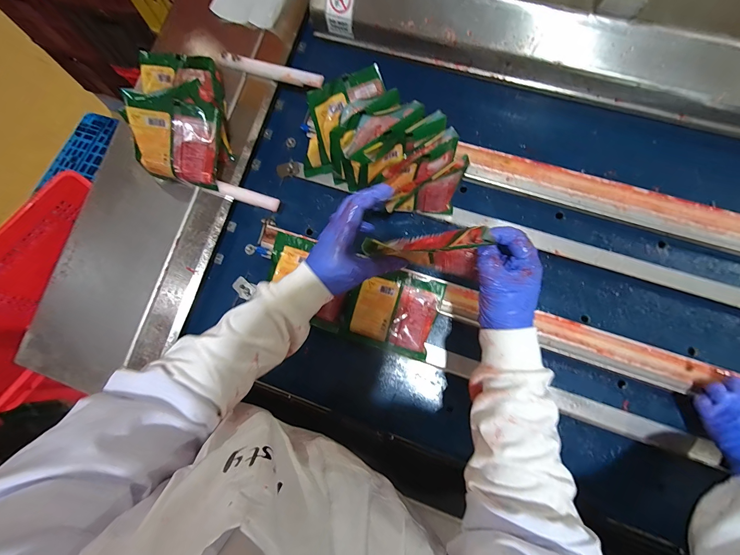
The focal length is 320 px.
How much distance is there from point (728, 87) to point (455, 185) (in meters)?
0.45

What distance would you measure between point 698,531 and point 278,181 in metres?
0.74

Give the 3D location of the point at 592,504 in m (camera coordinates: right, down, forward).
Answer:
(0.378, 0.386, 0.539)

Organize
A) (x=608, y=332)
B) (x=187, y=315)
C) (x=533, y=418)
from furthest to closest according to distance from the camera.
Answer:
1. (x=187, y=315)
2. (x=608, y=332)
3. (x=533, y=418)

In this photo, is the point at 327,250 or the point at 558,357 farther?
the point at 558,357

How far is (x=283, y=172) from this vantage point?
0.58 meters

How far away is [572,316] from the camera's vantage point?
20.38 inches

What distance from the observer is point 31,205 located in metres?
0.81

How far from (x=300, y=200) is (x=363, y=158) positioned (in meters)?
0.18

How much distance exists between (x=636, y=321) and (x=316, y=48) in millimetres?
754

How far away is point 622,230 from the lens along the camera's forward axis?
20.18 inches

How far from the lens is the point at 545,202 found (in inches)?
20.90

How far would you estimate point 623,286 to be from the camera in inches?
20.01

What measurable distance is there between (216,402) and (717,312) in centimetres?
73.3

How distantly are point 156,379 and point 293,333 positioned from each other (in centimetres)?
13.6

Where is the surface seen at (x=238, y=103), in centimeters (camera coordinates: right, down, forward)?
(-24.6, -32.6, 59.3)

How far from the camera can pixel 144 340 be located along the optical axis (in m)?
0.54

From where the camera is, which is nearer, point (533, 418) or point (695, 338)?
point (533, 418)

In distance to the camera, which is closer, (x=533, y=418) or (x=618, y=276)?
(x=533, y=418)

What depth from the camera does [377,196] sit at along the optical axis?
354 millimetres

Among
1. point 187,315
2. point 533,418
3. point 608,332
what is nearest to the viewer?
point 533,418

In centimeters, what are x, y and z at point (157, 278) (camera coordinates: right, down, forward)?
(-36.9, 0.1, 55.1)

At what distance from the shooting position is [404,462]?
528 mm
